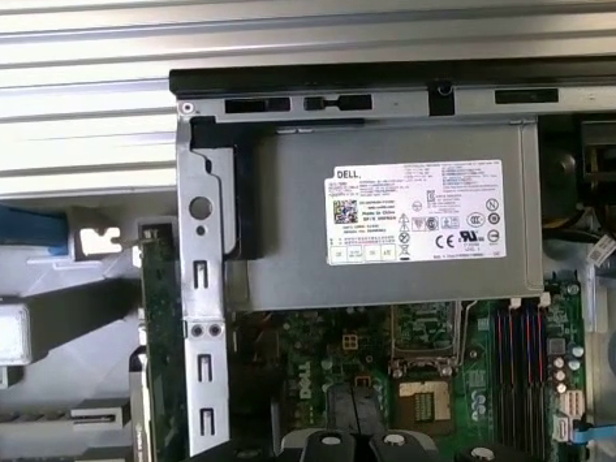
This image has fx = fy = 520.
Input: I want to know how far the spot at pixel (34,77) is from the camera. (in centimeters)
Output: 38.2cm.
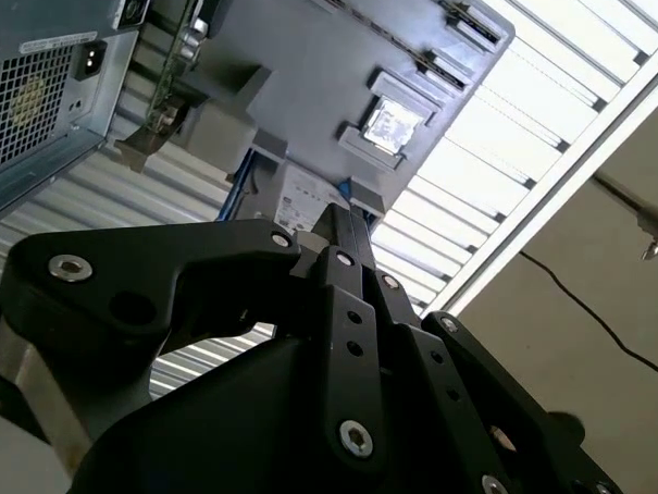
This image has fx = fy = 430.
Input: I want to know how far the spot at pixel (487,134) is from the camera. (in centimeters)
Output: 35.7cm.
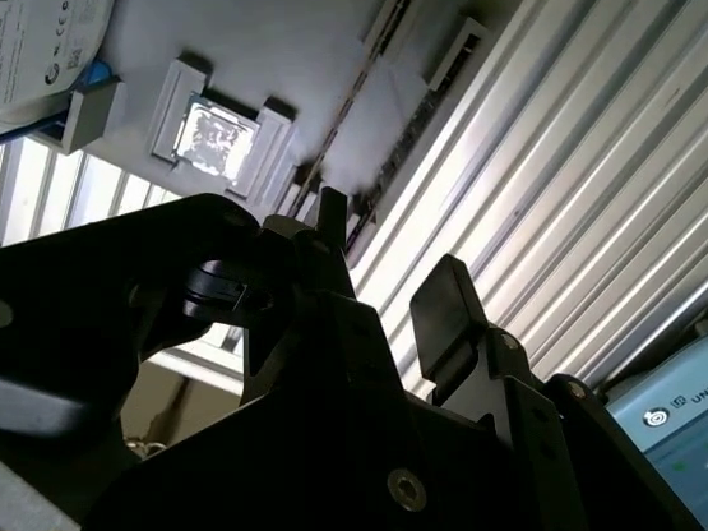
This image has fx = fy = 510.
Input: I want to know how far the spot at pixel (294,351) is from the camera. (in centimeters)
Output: 9.5cm.
